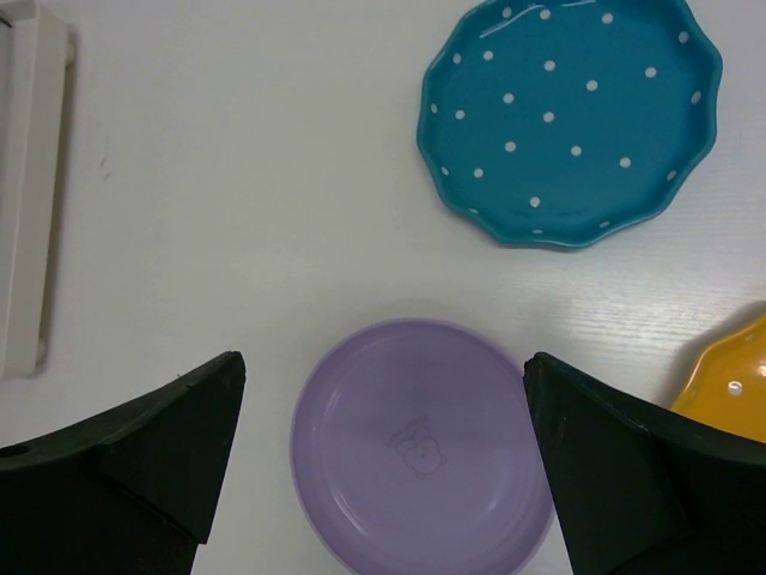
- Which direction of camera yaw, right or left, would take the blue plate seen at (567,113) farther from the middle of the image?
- Left.
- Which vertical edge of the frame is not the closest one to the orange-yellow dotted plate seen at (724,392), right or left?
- Left.
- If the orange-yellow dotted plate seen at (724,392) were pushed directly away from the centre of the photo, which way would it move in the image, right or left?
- Right.
